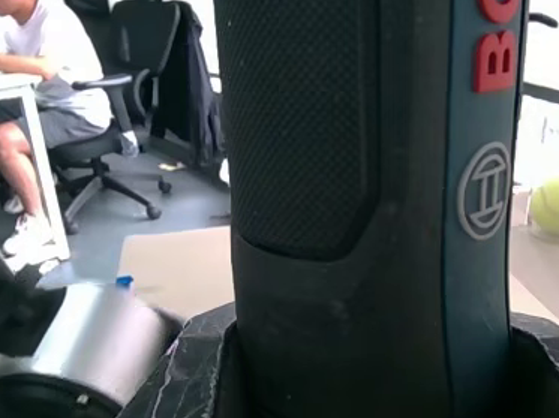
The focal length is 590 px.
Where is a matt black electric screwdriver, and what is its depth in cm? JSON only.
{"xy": [372, 27], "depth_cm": 5.7}
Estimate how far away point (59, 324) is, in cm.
25.4
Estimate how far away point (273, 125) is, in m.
0.06
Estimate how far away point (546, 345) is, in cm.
7.5
